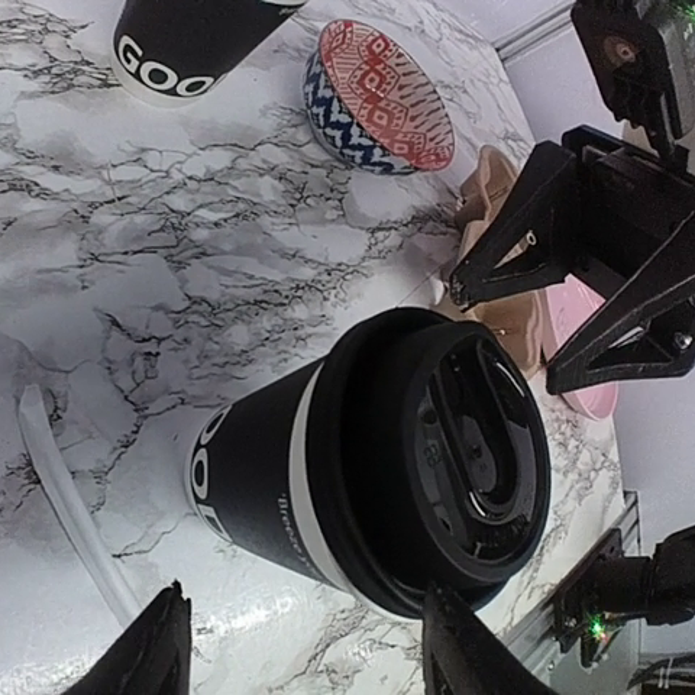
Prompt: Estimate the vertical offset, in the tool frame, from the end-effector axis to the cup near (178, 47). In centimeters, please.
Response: I'd say 13.7 centimeters up.

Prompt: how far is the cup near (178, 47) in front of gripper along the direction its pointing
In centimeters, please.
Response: The cup near (178, 47) is 16.7 centimeters ahead.

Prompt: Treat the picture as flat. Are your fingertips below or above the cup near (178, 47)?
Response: In the picture, the fingertips are below the cup near (178, 47).

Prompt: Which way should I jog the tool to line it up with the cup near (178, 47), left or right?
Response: Looks like left.

